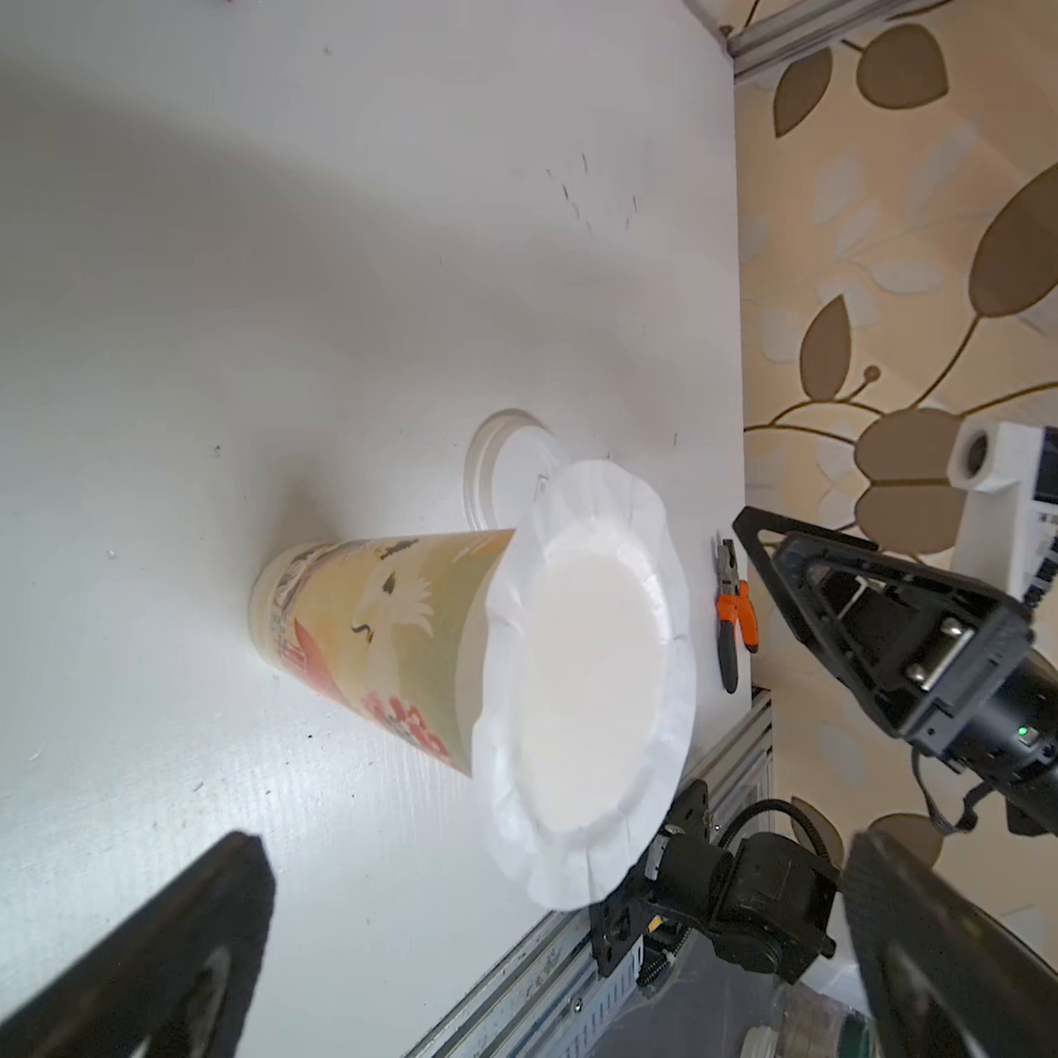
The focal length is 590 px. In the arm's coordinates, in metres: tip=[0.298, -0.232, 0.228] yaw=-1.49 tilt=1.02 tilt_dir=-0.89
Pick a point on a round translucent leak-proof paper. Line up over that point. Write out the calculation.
Round translucent leak-proof paper: at (581, 733)
Where the gripper would land: (114, 683)
Gap right in the image ≈ 0.062 m
Gap up in the image ≈ -0.003 m
Image right, in the arm's axes = (cos(yaw), sin(yaw)) = (cos(-1.49), sin(-1.49)) = (0.081, -0.997)
Image up, in the arm's axes = (-sin(yaw), cos(yaw)) = (0.997, 0.081)
Move = gap right * image right + gap up * image up = 0.062 * (0.081, -0.997) + (-0.003) * (0.997, 0.081) = (0.002, -0.062) m
New position = tip + move = (0.298, -0.232) + (0.002, -0.062) = (0.300, -0.294) m
Distance to move = sqrt(0.002^2 + (-0.062)^2) = 0.062 m
Already lined up (within 0.02 m)? 0.062 >= 0.02, so no
